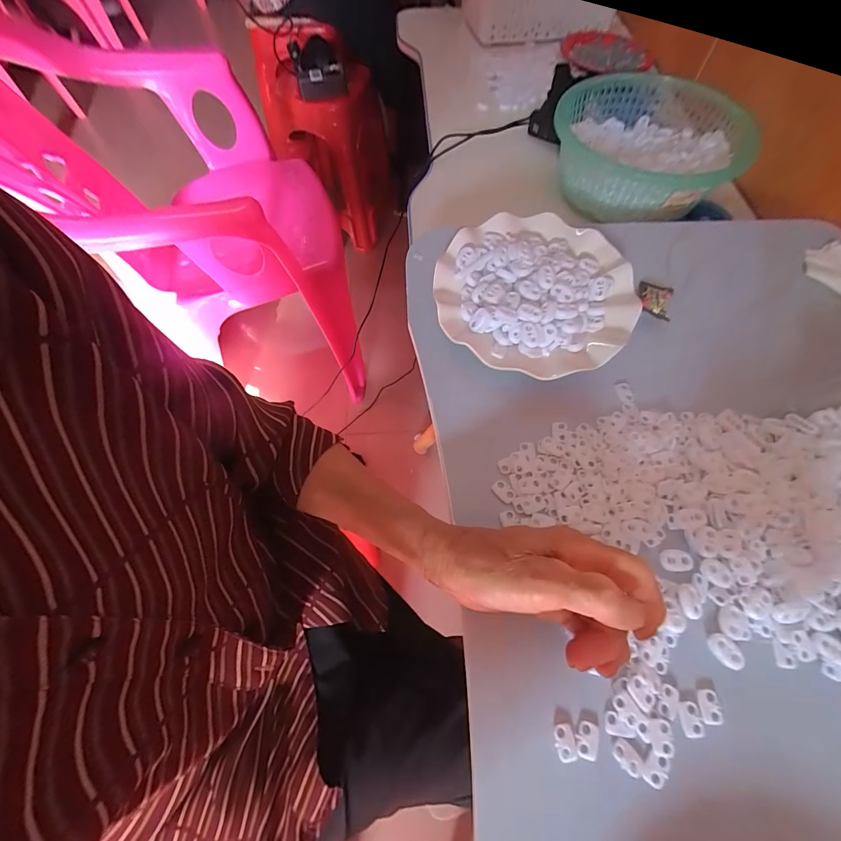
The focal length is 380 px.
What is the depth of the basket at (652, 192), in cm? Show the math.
Endpoints: (559, 147), (760, 147)
Physical size ≈ 25.2 cm
Size in the image = 760 − 559 = 201 px
Distance from the camera = focal length × physical size ÷ size in the image = 380 × 25.2 ÷ 201 = 47.6 cm
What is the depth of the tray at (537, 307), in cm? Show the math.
Endpoints: (433, 296), (638, 296)
Physical size ≈ 18.6 cm
Size in the image = 638 − 433 = 205 px
Distance from the camera = focal length × physical size ÷ size in the image = 380 × 18.6 ÷ 205 = 34.5 cm
